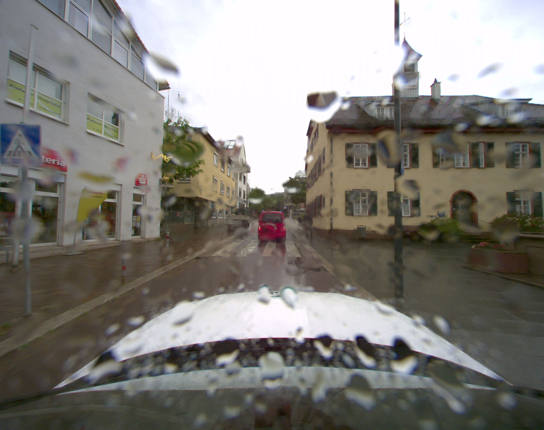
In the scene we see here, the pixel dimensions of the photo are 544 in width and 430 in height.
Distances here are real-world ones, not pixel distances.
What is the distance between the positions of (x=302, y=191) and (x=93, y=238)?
2337 centimetres

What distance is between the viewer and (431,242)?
12.1m

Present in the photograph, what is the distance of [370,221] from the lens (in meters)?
12.8

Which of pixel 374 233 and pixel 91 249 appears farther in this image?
pixel 374 233

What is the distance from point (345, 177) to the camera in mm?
13084

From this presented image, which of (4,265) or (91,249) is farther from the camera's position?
(91,249)

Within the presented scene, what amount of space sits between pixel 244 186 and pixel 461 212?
3582 cm

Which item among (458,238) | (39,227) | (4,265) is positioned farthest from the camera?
(458,238)

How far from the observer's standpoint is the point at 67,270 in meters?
7.61

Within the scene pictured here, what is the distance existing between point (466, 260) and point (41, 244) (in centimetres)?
1423

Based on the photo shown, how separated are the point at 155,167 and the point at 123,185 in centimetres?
226

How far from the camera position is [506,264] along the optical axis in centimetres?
500

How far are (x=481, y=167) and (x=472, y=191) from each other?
63.4 inches

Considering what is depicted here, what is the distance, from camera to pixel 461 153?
12.9 metres

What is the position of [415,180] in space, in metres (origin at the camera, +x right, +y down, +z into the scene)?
(8.87, -2.06, 12.95)

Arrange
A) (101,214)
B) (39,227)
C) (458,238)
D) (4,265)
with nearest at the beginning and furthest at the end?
1. (4,265)
2. (39,227)
3. (101,214)
4. (458,238)

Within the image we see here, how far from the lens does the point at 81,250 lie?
8.03 m

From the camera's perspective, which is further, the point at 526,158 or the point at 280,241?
the point at 526,158

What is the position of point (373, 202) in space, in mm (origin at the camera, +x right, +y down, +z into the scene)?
(6167, -723, 12896)

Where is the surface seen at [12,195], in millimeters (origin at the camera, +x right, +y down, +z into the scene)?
(-8152, -567, 6304)

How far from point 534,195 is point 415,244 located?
26.1 ft

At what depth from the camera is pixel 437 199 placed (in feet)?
42.0

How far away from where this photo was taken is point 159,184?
11.8 m
